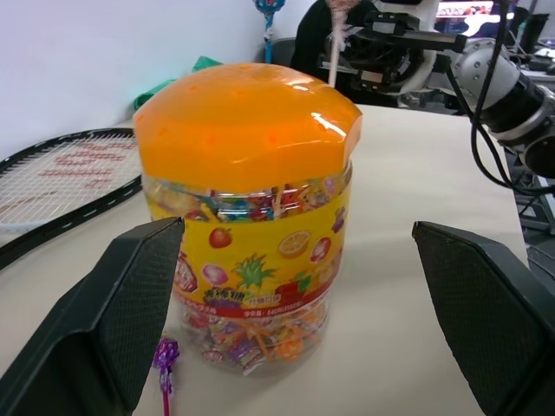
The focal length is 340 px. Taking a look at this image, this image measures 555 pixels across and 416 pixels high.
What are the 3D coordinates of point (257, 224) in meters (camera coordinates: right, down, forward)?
(-0.010, 0.008, 0.180)

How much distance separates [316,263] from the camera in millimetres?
207

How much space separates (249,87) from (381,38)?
0.144 m

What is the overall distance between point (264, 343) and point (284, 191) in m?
0.126

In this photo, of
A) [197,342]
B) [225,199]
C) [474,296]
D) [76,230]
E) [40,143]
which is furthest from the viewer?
[40,143]

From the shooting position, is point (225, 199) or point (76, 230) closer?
point (225, 199)

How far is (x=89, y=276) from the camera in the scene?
65 mm

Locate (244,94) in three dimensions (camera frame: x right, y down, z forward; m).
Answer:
(-0.017, -0.060, 0.180)

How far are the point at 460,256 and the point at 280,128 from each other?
106mm

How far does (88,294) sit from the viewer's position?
0.200 ft

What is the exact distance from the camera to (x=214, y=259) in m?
0.194

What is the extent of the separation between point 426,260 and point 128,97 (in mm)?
739

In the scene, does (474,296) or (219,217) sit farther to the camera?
(219,217)

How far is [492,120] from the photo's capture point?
1.137 ft

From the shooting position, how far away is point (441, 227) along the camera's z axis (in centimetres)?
9.1

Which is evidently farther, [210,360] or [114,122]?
[114,122]

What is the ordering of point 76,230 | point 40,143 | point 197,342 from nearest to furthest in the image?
point 197,342
point 76,230
point 40,143

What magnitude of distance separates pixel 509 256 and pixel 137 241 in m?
0.080

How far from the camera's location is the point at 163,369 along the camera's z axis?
0.256 m

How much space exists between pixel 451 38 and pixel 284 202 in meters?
0.189

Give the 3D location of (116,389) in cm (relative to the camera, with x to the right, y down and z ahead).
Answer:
(-2.9, 3.4, 6.2)

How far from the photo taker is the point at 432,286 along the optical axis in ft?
0.305

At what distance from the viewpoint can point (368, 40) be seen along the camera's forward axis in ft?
0.923
